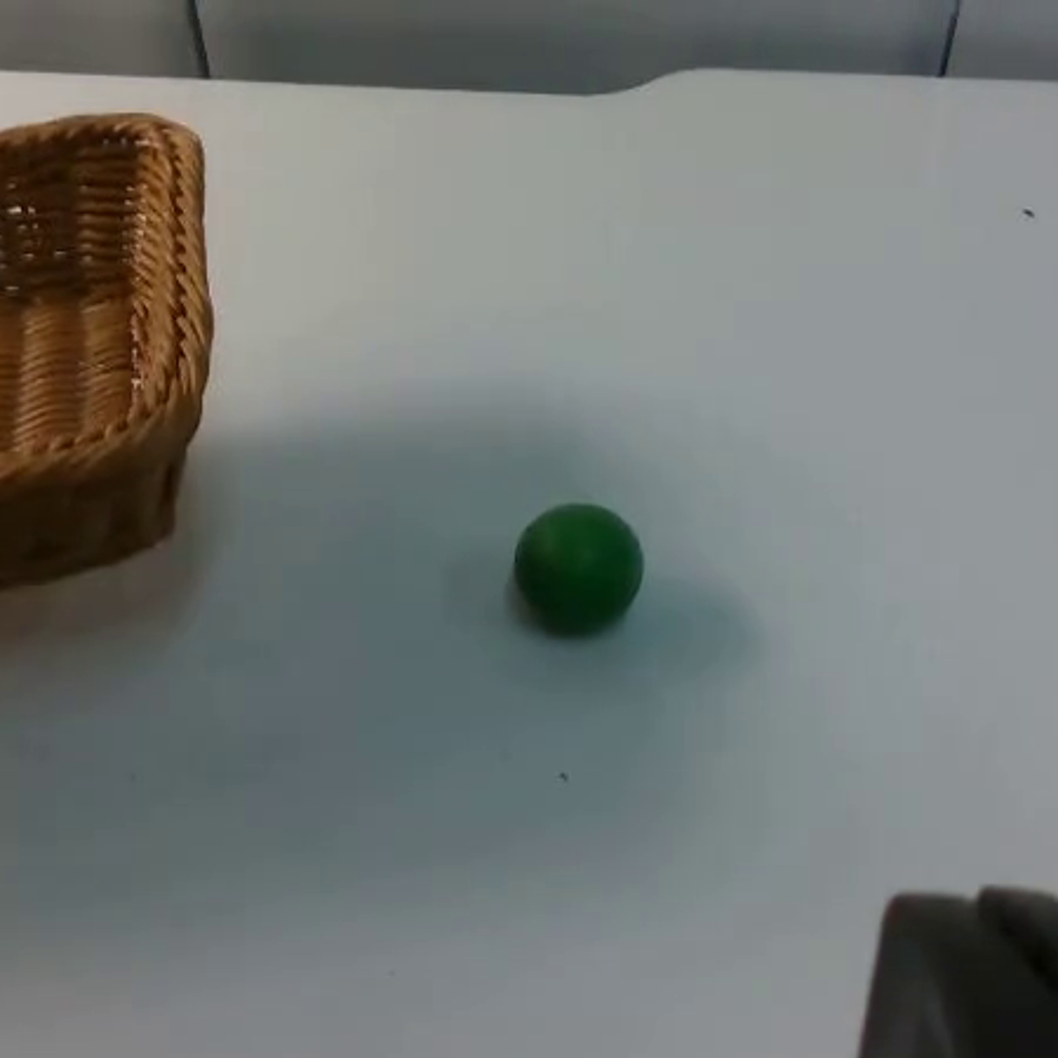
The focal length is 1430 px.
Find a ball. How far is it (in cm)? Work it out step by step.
Location: (577, 553)
Opposite edges: (578, 504), (578, 633)
Apparent span = 633 − 504 = 129 px
Physical span ≈ 4.4 cm
Depth = focal length × physical span / apparent span = 1430 × 4.4 / 129 = 48.8 cm
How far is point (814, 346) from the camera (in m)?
0.60
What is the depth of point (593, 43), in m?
0.79
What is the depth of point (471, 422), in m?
0.58
